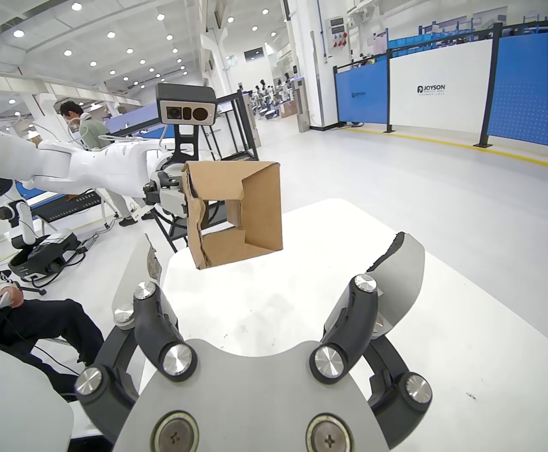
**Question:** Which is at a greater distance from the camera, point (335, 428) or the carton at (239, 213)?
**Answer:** carton at (239, 213)

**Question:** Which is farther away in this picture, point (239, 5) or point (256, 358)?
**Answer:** point (239, 5)

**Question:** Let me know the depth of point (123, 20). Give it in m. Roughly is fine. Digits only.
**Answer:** 3.7

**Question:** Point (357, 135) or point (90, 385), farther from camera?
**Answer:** point (357, 135)

